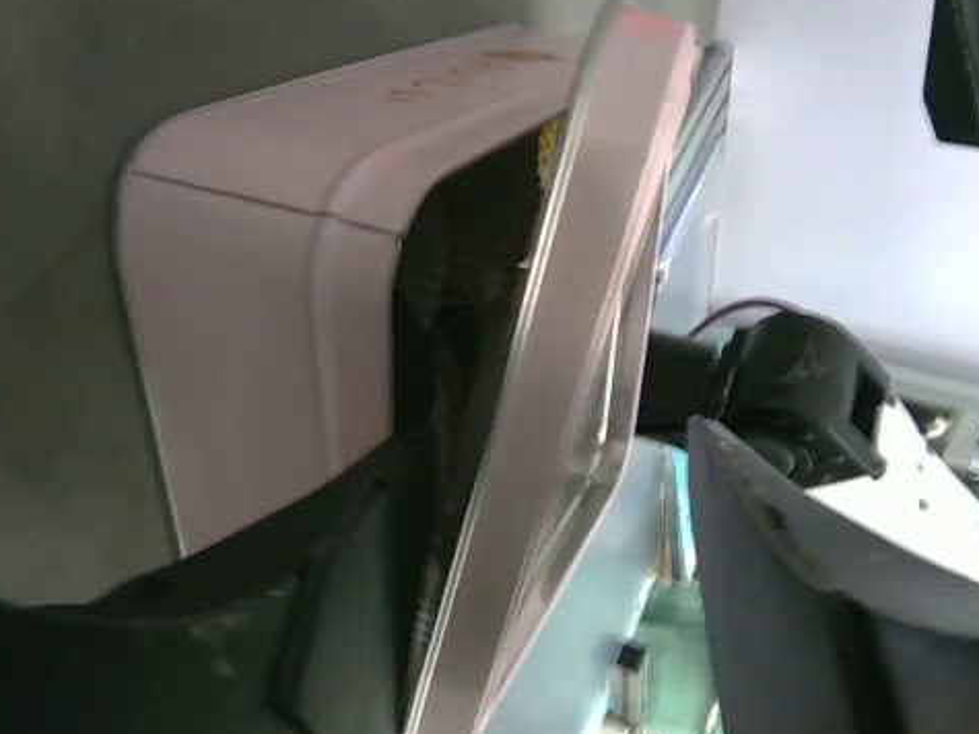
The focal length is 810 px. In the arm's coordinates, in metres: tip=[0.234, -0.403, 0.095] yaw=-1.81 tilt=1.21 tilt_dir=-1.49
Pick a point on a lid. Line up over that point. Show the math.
Lid: at (555, 438)
Where the gripper would land: (209, 351)
Offset right in the picture ≈ -0.025 m (measured parallel to the ground, though from here the point appears right of the landing spot)
Offset up in the picture ≈ 0.023 m (measured parallel to the ground, though from here the point appears below the landing spot)
Picture right, in the arm's axes = (cos(yaw), sin(yaw)) = (cos(-1.81), sin(-1.81)) = (-0.237, -0.972)
Picture up, in the arm's axes = (-sin(yaw), cos(yaw)) = (0.972, -0.237)
Move = offset right · picture right + offset up · picture up = -0.025 · (-0.237, -0.972) + 0.023 · (0.972, -0.237) = (0.028, 0.019) m
New position = tip + move = (0.234, -0.403) + (0.028, 0.019) = (0.262, -0.384) m
Distance to move = √(0.028² + 0.019²) = 0.034 m
Lined up before the move (within 0.02 m)? 0.034 ≥ 0.02, so no
